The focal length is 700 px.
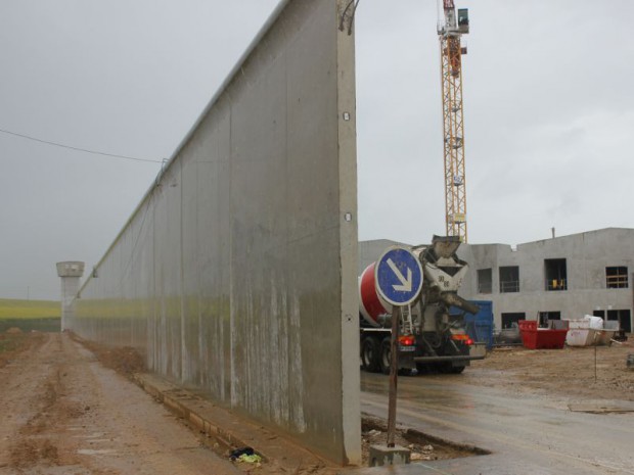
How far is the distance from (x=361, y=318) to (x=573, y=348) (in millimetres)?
13562

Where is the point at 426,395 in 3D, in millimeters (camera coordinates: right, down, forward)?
(2268, 3270, 14430)

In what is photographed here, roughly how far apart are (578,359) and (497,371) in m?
4.86

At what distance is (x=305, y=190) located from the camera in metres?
8.09

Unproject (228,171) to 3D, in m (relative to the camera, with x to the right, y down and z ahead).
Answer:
(-1.49, -1.12, 11.75)

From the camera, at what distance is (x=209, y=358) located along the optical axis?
13.3 m

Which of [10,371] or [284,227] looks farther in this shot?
[10,371]

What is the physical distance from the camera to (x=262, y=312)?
382 inches

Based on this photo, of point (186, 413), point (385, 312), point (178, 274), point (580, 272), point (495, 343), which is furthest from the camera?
point (580, 272)

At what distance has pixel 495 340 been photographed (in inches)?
1266

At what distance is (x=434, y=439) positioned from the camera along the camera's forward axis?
8.73 m

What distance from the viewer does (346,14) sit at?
7234 mm

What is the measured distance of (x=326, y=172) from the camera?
7457mm

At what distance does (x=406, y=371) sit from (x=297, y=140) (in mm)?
12840

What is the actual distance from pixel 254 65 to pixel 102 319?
135 feet

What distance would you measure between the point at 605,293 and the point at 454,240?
3610 cm

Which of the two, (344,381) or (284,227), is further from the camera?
(284,227)

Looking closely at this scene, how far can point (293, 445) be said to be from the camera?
828cm

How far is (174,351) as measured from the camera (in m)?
17.6

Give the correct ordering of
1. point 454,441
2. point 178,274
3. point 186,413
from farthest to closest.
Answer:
point 178,274
point 186,413
point 454,441

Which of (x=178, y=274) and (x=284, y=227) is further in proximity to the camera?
(x=178, y=274)

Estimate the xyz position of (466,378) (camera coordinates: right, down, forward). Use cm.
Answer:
(398, 375, 1859)

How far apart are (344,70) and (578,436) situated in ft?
18.1
